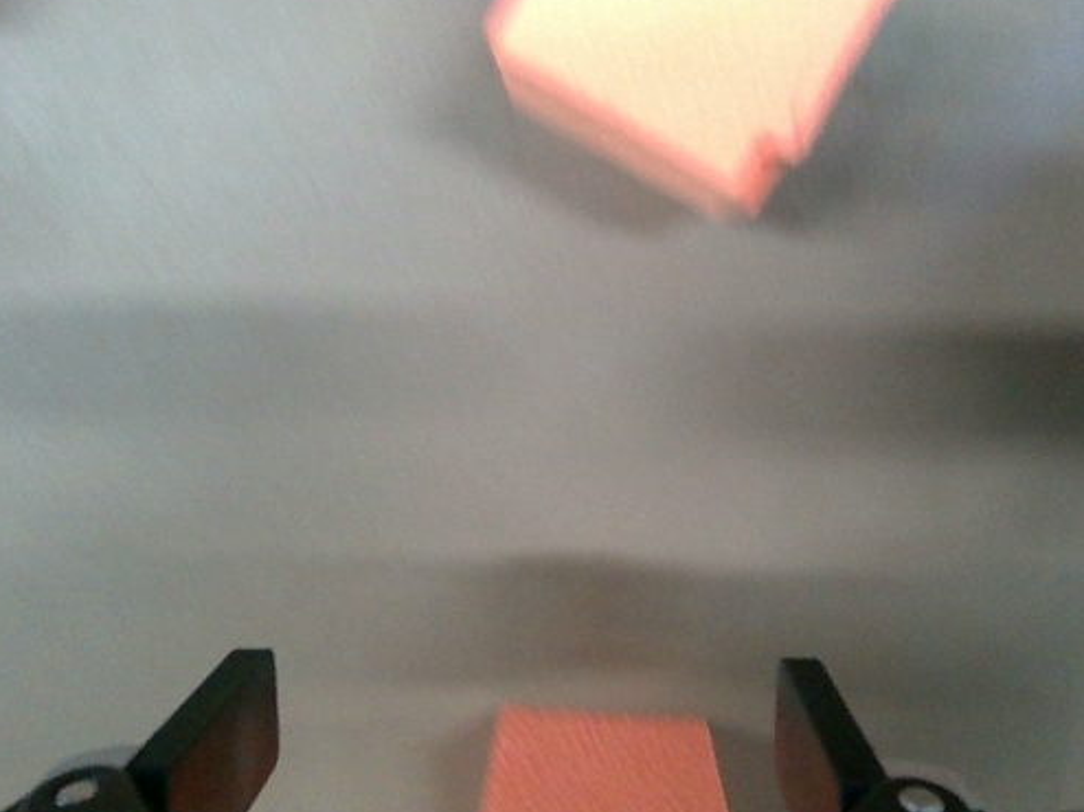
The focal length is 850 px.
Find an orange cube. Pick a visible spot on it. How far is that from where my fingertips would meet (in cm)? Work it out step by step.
Where the fingertips would meet: pixel (528, 701), depth ≈ 16.4 cm
Orange cube: pixel (602, 806), depth ≈ 21.1 cm
Ahead = object depth - fingertip depth = 21.1 - 16.4 = 4.7 cm
Right of the fingertips ≈ 1.5 cm
Down from the fingertips ≈ 4.4 cm
Total distance = √(ahead² + right² + down²) = √(4.7² + 1.5² + 4.4²) = 6.6 cm
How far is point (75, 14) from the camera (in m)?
0.211
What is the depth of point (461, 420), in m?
0.228
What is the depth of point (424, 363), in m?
0.225
